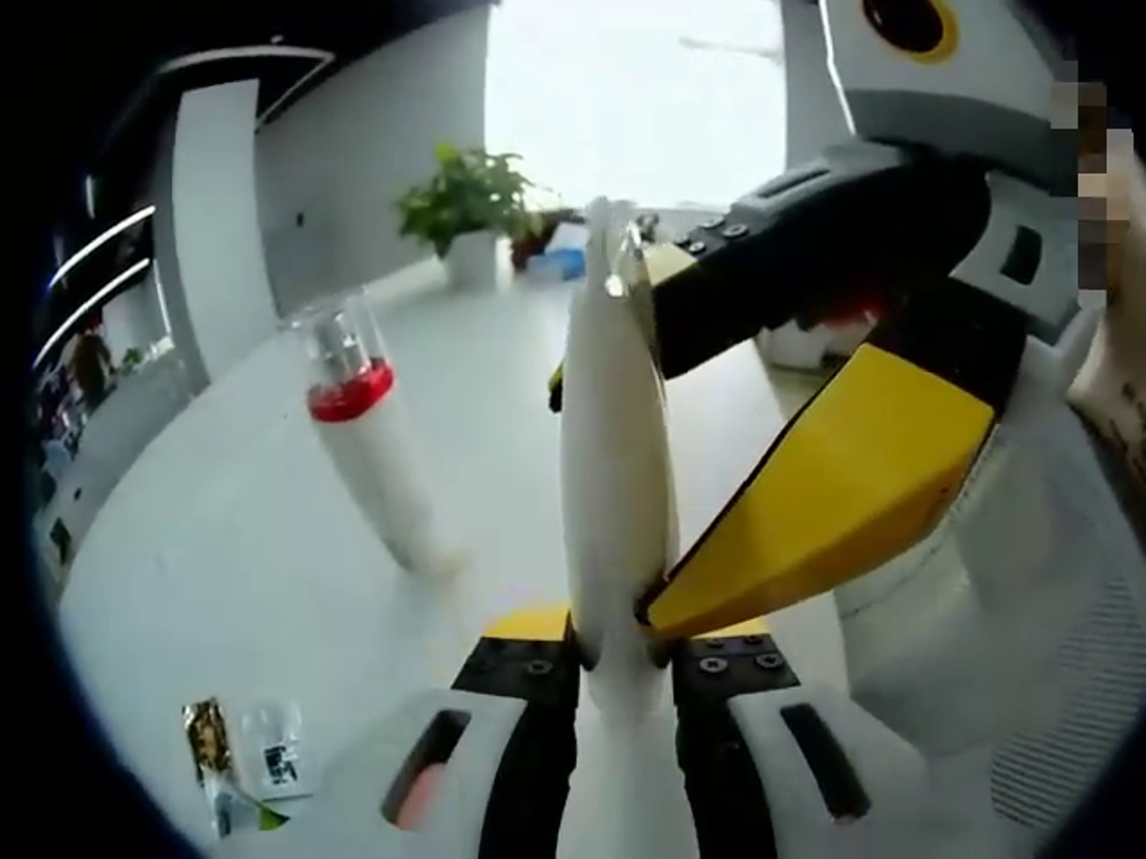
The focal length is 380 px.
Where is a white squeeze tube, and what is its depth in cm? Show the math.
Location: (618, 509)
Opposite edges: (562, 462), (667, 454)
Span in pixels = sqrt((667 - 562)**2 + (462 - 454)**2) = 105 px
Physical span ~ 2.0 cm
Distance = focal length * physical span / span in pixels = 380 * 2.0 / 105 = 7.2 cm
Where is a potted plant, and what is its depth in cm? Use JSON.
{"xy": [468, 210], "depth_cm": 67.2}
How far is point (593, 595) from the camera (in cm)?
7.8
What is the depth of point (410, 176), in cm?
167.9
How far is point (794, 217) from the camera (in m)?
0.07
